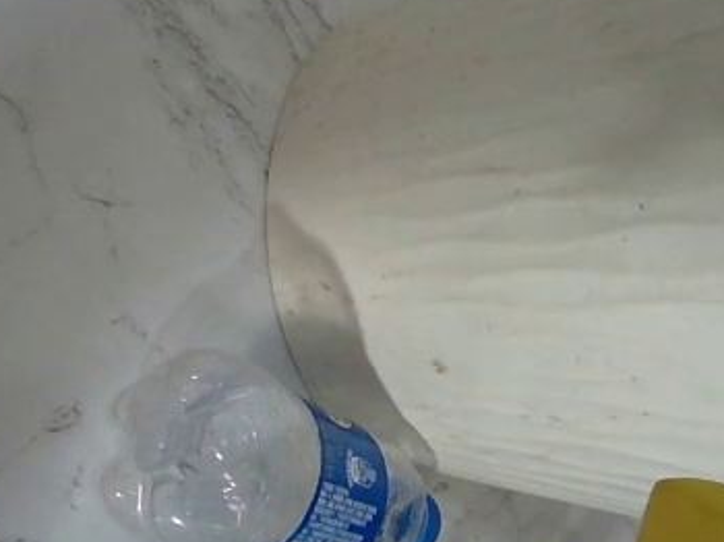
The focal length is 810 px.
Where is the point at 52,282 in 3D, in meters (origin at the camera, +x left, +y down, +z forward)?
(0.096, 0.004, 0.244)

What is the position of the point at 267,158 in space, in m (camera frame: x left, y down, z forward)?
(0.038, -0.045, 0.324)

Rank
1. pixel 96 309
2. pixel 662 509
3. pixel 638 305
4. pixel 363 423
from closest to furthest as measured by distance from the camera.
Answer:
pixel 662 509 < pixel 638 305 < pixel 96 309 < pixel 363 423

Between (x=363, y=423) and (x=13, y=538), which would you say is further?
(x=363, y=423)

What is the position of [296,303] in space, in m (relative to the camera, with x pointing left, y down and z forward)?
(0.026, 0.012, 0.316)

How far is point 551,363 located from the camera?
253 millimetres

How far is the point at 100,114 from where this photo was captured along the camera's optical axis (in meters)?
0.260

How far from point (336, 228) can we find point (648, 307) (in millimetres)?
113

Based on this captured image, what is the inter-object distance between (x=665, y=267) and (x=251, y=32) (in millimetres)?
183

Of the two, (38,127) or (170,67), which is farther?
(170,67)

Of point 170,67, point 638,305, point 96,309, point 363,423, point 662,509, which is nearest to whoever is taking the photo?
point 662,509

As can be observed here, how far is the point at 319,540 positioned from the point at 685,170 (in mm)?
153

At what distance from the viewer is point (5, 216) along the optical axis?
23.1cm

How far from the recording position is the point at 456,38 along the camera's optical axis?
28.3 centimetres

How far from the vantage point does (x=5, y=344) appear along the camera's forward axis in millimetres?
230

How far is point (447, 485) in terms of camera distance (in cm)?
42.3

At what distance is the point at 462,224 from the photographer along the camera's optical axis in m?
0.261

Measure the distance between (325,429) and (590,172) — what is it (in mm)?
112

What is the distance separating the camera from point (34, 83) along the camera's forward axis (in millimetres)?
241

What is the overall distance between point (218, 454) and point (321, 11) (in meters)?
0.212

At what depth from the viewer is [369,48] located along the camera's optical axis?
1.040ft

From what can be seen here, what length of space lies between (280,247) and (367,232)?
0.045 meters

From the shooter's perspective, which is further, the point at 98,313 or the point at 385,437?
the point at 385,437
